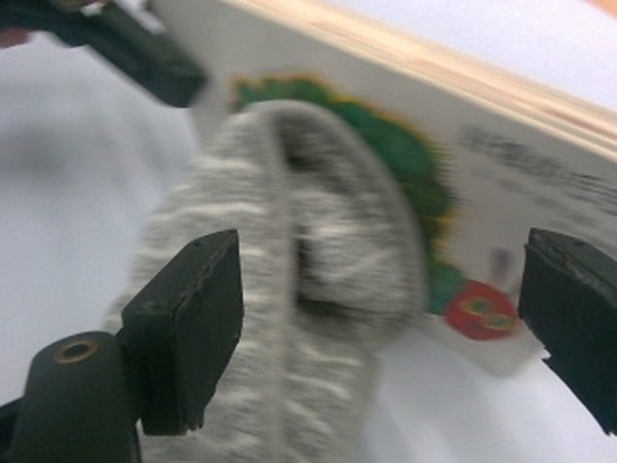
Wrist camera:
Prompt: In terms of distance to the camera, which is greater: the spot at pixel x=521, y=62 or the spot at pixel x=309, y=80?
Response: the spot at pixel x=521, y=62

Prompt: How far is it from the cover at x=324, y=240 over to the spot at pixel x=60, y=68? No need to be exact. Spell it out.
Response: two hundred ninety-seven millimetres

Prompt: quick q: the cover at x=324, y=240 farther from cam than the spot at pixel x=606, y=419?
Response: yep

Prompt: The spot at pixel x=527, y=33 is how far from the camera? No need to be exact. Spell it out.
Response: three hundred twenty-one millimetres

